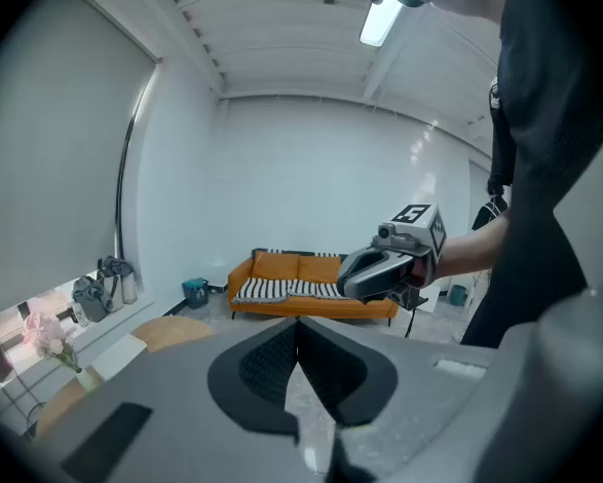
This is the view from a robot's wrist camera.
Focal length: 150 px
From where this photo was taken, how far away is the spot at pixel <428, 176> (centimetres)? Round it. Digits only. 182
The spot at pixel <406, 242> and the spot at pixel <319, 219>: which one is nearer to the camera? spot at pixel <406, 242>
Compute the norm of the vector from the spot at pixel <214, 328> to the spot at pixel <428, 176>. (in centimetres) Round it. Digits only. 334
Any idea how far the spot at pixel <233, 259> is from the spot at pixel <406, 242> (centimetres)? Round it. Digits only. 211
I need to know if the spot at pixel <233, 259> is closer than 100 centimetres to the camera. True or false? False.
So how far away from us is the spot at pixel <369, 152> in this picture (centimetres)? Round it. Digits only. 178
